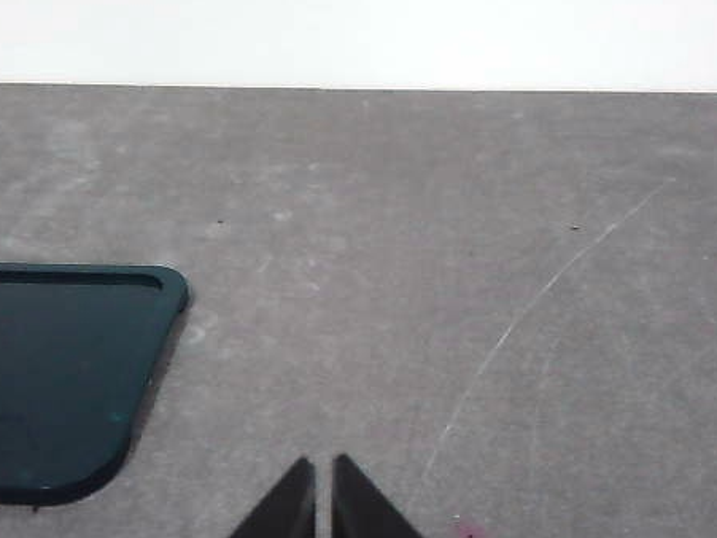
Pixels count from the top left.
depth of point (x=636, y=5) relative to point (x=525, y=295), how much more
Report lengths in inches. No need to be exact.
Answer:
10
Taking depth into account, what's the distance between point (x=636, y=5) and point (x=711, y=120) (inches)? No need to be exact.
Answer:
5
Tell me the distance from the viewpoint to point (x=711, y=120). Report lengths in inches. No need to be exact.
Answer:
25
